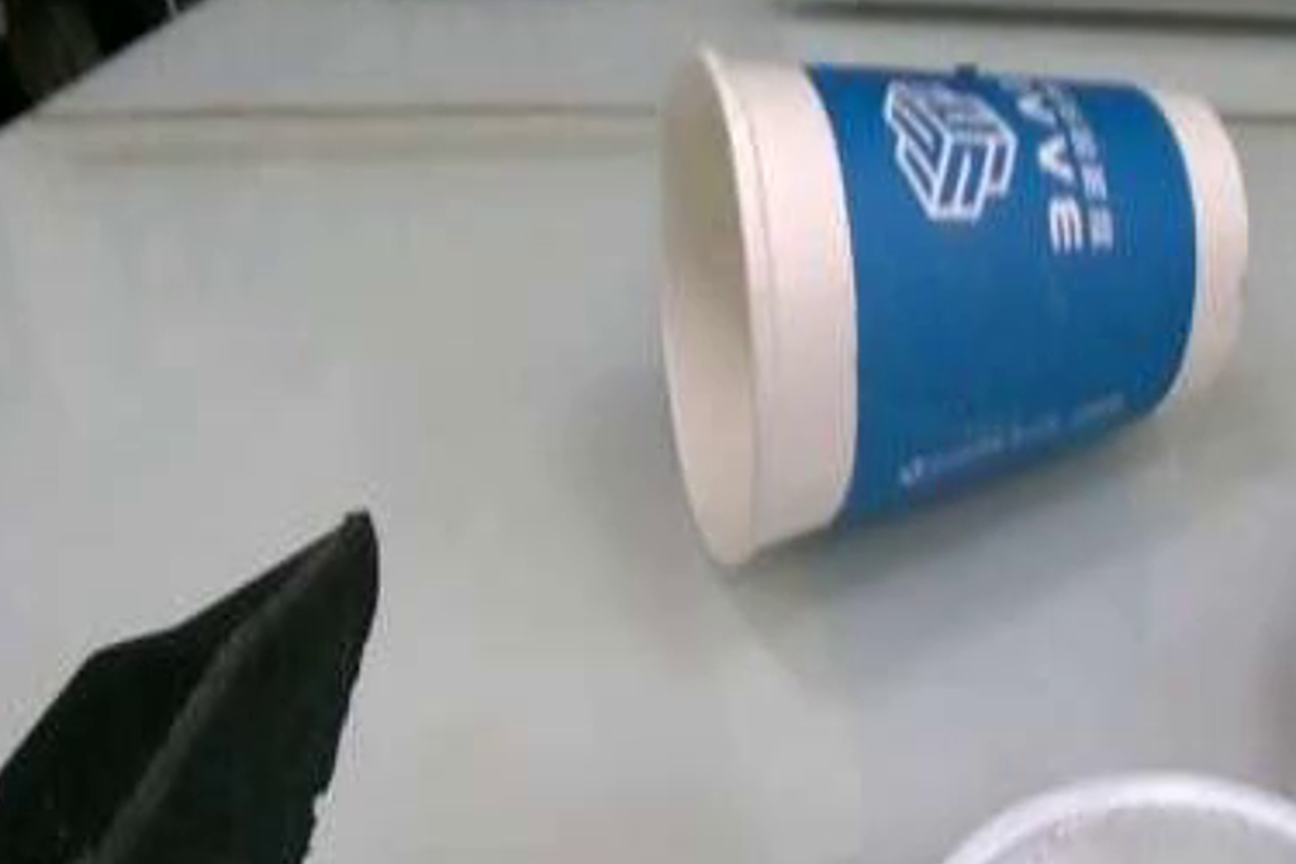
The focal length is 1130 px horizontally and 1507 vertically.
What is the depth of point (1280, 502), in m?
0.251
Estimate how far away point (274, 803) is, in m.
0.093
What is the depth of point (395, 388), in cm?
31.5
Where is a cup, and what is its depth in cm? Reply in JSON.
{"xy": [938, 274], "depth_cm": 21.6}
